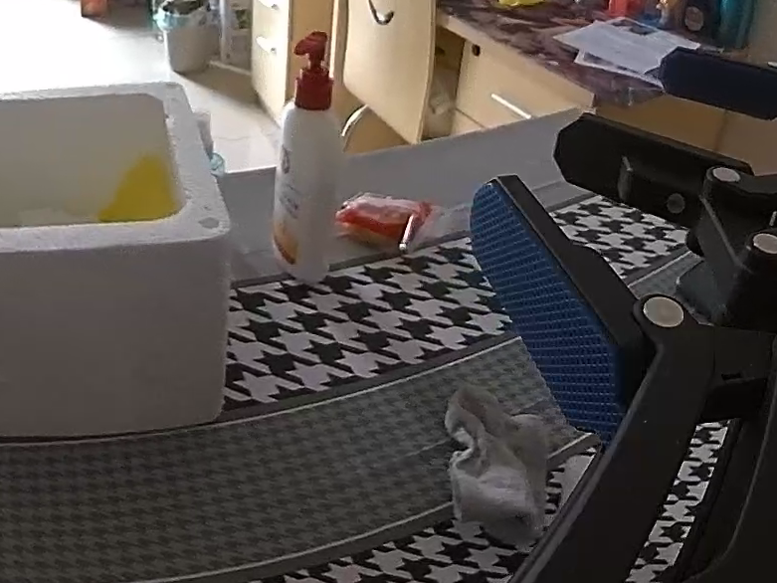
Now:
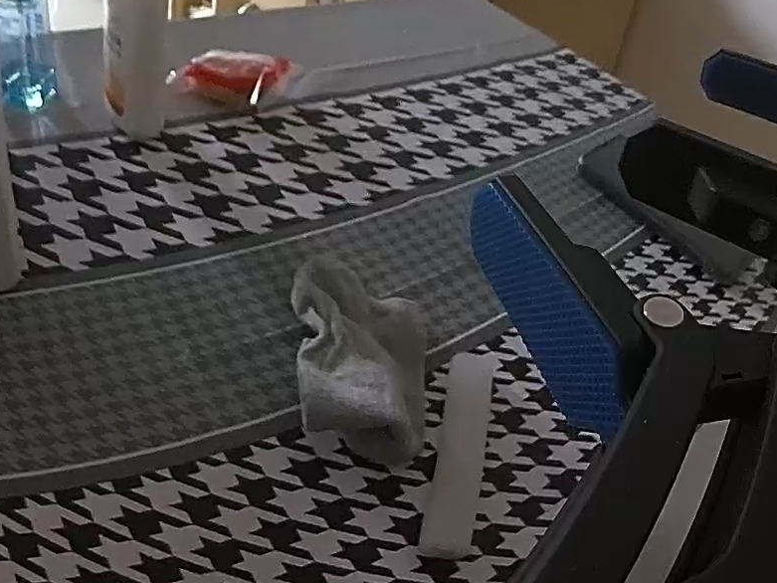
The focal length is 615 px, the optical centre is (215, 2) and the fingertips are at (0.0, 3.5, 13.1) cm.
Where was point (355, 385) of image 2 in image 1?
[497, 486]
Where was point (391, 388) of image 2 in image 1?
[524, 487]
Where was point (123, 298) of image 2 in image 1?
[308, 425]
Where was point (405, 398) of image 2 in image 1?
[533, 494]
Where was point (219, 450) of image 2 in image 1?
[389, 539]
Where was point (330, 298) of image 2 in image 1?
[477, 419]
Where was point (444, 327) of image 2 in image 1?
[562, 435]
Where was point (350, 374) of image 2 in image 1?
[493, 478]
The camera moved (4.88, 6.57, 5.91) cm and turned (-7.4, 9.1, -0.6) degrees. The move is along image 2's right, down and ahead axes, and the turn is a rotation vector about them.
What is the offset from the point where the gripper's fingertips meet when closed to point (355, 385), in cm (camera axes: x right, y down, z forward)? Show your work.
Same point in image 1: (497, 486)
Lens distortion: too large to triangulate
Estimated depth ≈ 21.1 cm
Right of the camera ≈ 5.8 cm
Down from the camera ≈ 15.7 cm
From the fingertips = (right, down, depth) - fingertips = (5.8, 15.7, 21.1) - (0.0, 3.5, 13.1) = (5.8, 12.2, 8.0) cm
Between the fingers? no
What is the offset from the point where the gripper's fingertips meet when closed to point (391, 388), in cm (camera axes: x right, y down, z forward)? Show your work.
Same point in image 1: (524, 487)
Lens distortion: too large to triangulate
Estimated depth ≈ 20.8 cm
Right of the camera ≈ 7.2 cm
Down from the camera ≈ 15.8 cm
From the fingertips = (right, down, depth) - fingertips = (7.2, 15.8, 20.8) - (0.0, 3.5, 13.1) = (7.2, 12.3, 7.7) cm
Between the fingers? no
